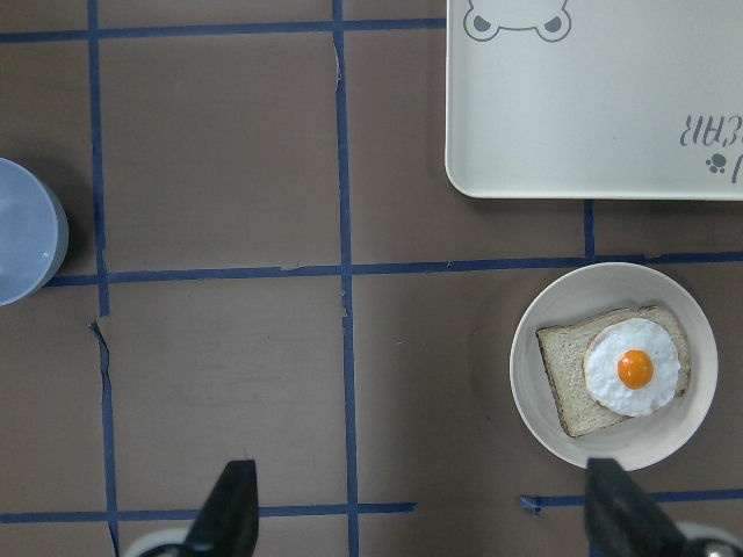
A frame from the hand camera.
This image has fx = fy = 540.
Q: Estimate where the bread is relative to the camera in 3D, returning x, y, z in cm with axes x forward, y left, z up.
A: (51.0, -17.9, -6.1)
